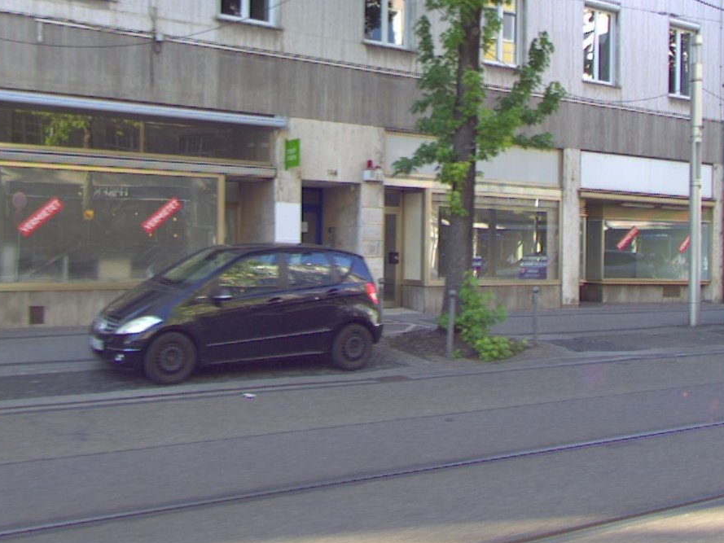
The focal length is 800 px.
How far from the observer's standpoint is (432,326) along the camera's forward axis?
1225 cm

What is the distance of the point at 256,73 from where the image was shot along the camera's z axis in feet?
49.8

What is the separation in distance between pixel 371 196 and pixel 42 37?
23.2 ft

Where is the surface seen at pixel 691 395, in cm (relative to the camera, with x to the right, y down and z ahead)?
(327, 118, 820)

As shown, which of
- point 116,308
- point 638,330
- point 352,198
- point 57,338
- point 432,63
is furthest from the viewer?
point 352,198

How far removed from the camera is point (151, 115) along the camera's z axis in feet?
57.1

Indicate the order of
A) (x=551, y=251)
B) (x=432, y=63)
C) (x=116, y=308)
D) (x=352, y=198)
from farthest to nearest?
(x=551, y=251), (x=352, y=198), (x=432, y=63), (x=116, y=308)

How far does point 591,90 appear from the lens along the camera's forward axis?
66.5 feet

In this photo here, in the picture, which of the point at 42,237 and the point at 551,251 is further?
the point at 551,251

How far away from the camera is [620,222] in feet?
72.4

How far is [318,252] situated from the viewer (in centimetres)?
1202

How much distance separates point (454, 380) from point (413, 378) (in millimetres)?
468

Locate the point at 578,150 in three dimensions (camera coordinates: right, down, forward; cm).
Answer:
(536, -290, 2016)

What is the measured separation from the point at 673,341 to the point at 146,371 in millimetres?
8675

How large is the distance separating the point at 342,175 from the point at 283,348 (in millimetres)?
6898

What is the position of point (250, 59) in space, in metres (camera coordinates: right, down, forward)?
(-2.14, -3.88, 15.13)

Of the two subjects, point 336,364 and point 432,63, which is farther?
point 432,63

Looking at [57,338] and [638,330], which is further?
[638,330]

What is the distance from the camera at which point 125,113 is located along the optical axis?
56.2ft

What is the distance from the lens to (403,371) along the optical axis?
9.36m

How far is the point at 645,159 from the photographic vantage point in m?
21.6

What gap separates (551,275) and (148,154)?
10.4 meters

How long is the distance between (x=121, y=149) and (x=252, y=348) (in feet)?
17.0
